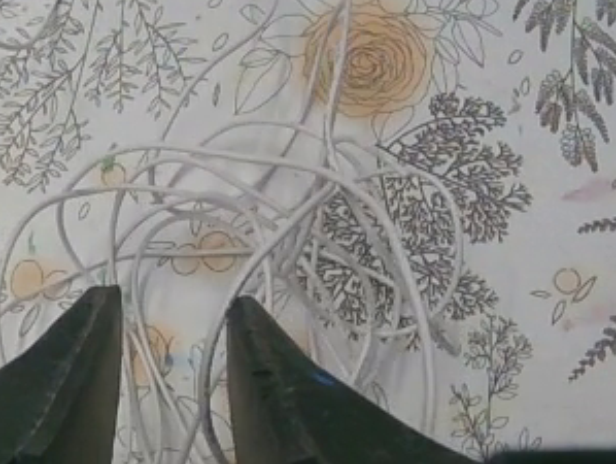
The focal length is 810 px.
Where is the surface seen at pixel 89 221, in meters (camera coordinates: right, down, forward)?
(-0.070, -0.003, 0.251)

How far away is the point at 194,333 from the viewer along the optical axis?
0.243 metres

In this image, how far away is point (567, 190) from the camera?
25.5cm

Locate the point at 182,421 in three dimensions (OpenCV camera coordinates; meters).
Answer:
(-0.037, 0.056, 0.236)

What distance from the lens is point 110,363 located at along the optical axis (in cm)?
13.0

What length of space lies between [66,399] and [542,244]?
188 millimetres

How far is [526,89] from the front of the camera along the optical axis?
0.263 m

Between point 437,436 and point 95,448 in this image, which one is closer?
point 95,448

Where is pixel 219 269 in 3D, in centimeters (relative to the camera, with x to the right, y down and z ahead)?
(-2.8, 1.1, 24.8)

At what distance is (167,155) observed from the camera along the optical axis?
25.6cm

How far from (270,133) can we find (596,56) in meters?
0.103

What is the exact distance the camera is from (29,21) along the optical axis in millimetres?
269

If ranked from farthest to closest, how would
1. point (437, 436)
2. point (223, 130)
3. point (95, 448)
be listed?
point (223, 130) → point (437, 436) → point (95, 448)

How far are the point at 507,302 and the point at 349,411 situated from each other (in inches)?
6.40

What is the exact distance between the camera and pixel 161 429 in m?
0.235

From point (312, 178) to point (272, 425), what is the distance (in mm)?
173

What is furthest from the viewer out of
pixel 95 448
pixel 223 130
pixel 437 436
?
pixel 223 130

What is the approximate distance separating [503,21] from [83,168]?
0.469 feet

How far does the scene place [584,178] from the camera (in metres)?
0.256

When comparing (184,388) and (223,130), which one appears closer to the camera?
(184,388)

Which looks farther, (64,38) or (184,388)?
(64,38)

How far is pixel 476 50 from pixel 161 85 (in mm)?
102

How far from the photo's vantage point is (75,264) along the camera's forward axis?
0.812 feet
